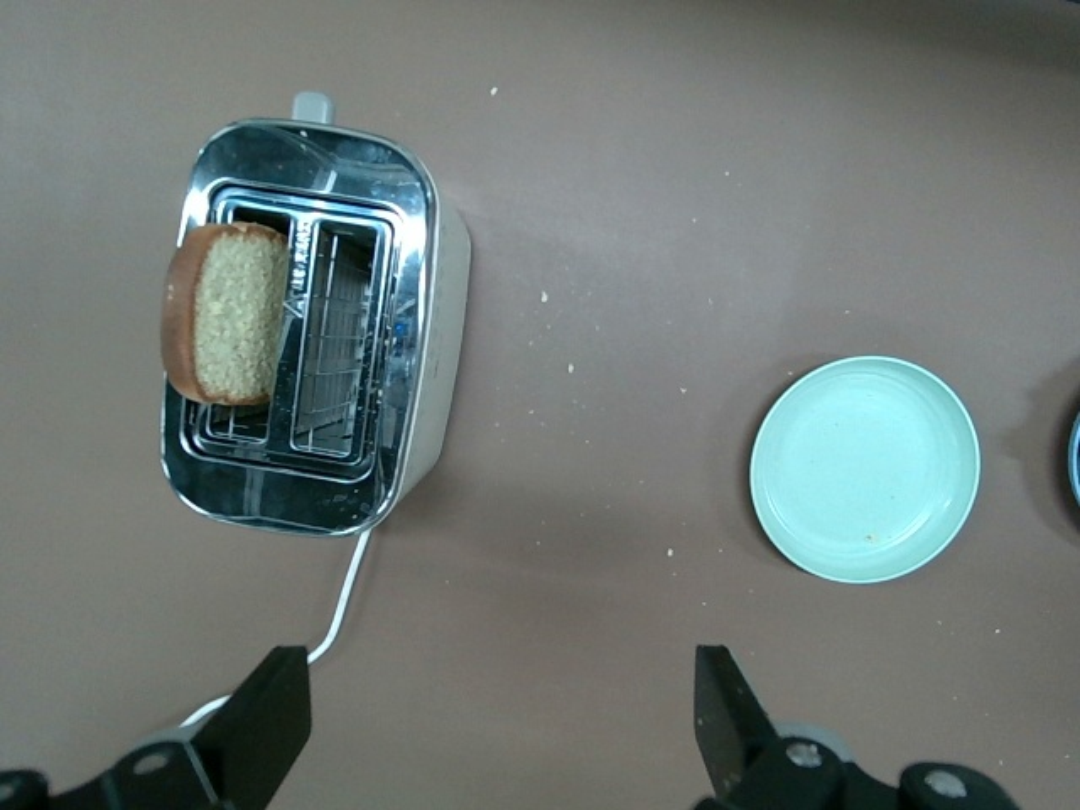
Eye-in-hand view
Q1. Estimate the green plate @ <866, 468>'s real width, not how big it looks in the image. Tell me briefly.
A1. The real width of the green plate @ <866, 468> is roughly 19.7 centimeters.

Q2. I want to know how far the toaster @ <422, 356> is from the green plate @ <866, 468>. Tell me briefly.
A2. The toaster @ <422, 356> and the green plate @ <866, 468> sit about 40.8 centimeters from each other.

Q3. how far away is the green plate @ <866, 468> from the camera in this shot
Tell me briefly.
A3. The distance between the lens and the green plate @ <866, 468> is 57.5 centimeters.

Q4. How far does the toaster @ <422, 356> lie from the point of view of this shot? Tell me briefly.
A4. The depth of the toaster @ <422, 356> is 39.9 centimeters.

